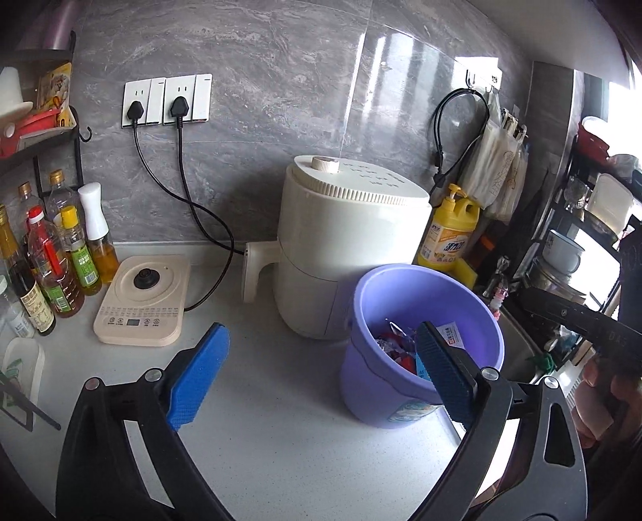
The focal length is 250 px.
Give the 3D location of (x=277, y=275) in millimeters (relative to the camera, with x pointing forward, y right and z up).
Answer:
(395, -69, -29)

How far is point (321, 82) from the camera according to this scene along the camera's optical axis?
1.208ft

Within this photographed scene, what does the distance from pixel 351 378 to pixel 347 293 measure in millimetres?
114

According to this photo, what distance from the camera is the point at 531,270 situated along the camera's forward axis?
501 millimetres

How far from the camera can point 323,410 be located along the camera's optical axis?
290mm

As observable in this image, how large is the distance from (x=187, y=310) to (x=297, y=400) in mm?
238

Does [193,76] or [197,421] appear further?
[193,76]

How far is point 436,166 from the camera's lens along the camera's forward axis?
511 mm

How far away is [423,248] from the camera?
0.611 m

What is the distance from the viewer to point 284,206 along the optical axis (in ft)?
1.154

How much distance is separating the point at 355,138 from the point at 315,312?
13.39 inches

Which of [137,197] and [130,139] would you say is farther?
[137,197]

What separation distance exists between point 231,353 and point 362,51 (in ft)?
1.900

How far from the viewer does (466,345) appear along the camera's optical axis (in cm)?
27.8

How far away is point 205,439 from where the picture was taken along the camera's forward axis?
21.9 cm

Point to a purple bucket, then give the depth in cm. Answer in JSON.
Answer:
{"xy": [405, 385], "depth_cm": 17.7}

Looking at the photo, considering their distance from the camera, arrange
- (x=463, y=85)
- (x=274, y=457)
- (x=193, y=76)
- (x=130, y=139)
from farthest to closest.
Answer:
(x=463, y=85) → (x=130, y=139) → (x=193, y=76) → (x=274, y=457)

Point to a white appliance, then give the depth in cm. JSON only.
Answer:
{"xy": [349, 245], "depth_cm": 29.2}

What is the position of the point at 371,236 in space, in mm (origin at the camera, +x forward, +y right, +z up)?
(291, 61, 25)
